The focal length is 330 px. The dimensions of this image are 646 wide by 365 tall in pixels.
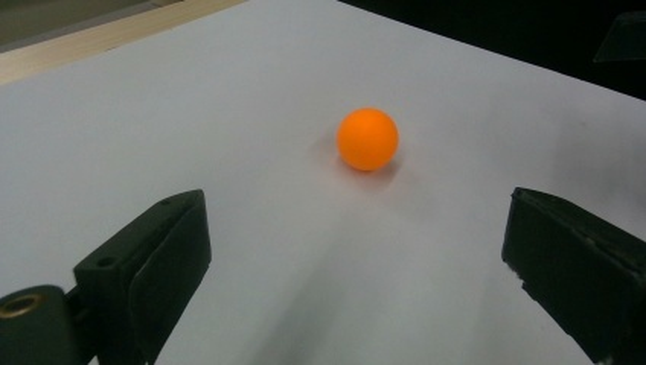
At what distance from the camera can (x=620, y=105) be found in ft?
1.020

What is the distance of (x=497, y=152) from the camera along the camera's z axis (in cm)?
24.9

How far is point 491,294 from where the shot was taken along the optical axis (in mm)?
171

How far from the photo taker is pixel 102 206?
0.613 ft

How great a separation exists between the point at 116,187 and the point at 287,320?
0.131 meters

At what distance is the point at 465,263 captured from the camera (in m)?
0.182

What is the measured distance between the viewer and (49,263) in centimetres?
16.1

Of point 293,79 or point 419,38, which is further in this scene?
point 419,38

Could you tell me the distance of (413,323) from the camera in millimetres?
157

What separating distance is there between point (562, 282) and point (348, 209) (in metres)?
0.138

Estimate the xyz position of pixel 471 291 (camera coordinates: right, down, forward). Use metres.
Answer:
(0.078, 0.057, 0.171)

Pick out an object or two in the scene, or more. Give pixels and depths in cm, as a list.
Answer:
- ball (366, 137): 19.9 cm

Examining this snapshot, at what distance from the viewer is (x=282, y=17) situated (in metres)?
0.383

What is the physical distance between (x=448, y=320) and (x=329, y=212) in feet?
0.277

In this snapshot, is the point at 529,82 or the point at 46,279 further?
the point at 529,82

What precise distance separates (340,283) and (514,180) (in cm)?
15.0

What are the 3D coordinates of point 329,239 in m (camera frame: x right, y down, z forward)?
(0.005, 0.032, 0.185)

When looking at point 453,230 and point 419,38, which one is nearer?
point 453,230
